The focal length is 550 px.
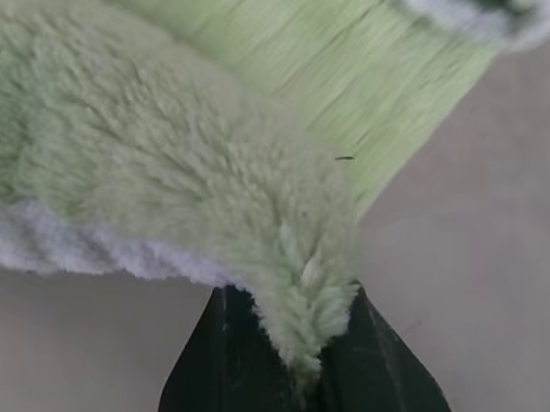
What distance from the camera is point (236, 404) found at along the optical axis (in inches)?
2.39

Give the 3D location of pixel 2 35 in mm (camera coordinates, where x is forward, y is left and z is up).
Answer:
(68, 35, 22)

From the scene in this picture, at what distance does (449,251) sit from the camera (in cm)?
18.7

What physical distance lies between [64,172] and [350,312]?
40 mm

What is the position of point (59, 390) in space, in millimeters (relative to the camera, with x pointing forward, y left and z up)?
(122, 50, -43)

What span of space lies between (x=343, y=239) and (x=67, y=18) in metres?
0.047

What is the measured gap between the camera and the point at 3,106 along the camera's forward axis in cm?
6.8

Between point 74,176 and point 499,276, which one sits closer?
point 74,176

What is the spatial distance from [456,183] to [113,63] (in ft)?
0.467

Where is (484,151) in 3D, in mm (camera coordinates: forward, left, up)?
(192, -70, 18)

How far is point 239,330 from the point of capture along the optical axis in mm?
66

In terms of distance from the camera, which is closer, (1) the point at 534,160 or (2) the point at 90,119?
(2) the point at 90,119

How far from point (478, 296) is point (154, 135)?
0.159 m

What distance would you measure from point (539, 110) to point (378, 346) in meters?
0.171

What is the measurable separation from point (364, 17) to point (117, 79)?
0.273ft

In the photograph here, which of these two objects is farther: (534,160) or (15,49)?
(534,160)

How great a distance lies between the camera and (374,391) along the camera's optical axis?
6.4 centimetres

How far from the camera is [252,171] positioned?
66 mm

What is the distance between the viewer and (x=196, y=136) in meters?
0.067

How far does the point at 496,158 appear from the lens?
19.7cm

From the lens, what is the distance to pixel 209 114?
0.069m
